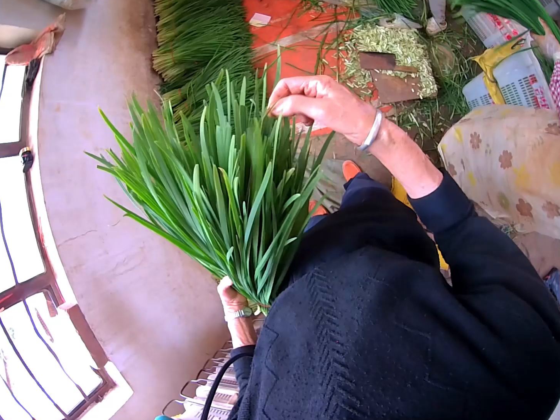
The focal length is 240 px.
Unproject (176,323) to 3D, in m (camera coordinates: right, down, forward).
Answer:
(-0.454, 0.500, 0.886)

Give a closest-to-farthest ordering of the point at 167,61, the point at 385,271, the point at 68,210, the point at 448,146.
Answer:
the point at 385,271
the point at 68,210
the point at 448,146
the point at 167,61

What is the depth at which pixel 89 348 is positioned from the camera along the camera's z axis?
0.456 meters

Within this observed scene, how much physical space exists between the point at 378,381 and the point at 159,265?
1.003 metres

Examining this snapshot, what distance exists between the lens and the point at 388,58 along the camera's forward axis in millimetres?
898

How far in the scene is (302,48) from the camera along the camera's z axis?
1117mm

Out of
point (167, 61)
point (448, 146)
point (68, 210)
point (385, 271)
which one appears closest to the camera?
point (385, 271)

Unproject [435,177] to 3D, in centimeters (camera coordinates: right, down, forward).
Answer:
(18.6, -4.0, 23.8)

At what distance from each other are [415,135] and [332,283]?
1.187m

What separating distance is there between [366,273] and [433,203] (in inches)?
5.06

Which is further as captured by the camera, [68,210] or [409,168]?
[68,210]

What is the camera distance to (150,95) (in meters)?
1.058

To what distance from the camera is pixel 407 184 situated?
0.887ft

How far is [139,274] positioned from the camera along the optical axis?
0.795 meters

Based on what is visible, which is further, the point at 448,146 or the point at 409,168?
the point at 448,146

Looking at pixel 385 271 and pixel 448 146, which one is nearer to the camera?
pixel 385 271

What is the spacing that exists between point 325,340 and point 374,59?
119.7 cm

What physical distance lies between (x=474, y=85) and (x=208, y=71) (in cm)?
146.9

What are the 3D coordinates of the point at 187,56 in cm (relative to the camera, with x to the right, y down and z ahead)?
(-53.1, -89.3, 108.5)

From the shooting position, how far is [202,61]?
3.712 ft

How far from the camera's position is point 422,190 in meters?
0.257

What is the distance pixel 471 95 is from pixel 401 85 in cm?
48.3

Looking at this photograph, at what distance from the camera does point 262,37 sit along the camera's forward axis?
1152 millimetres
